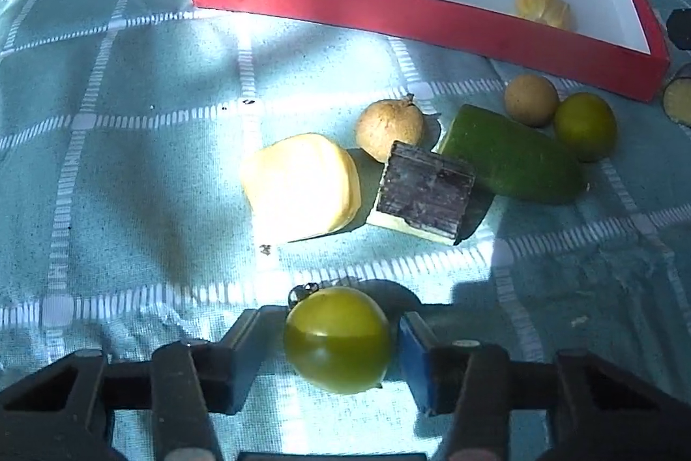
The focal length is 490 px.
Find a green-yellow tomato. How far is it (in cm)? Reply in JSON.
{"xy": [337, 348], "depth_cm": 13.3}
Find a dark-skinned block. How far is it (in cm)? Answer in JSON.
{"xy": [426, 192], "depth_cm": 17.5}
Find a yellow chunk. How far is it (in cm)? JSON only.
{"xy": [302, 187], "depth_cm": 18.4}
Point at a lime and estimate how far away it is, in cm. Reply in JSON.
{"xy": [584, 125], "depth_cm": 21.1}
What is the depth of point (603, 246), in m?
0.20
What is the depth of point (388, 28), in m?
0.28
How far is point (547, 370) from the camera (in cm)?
8.8
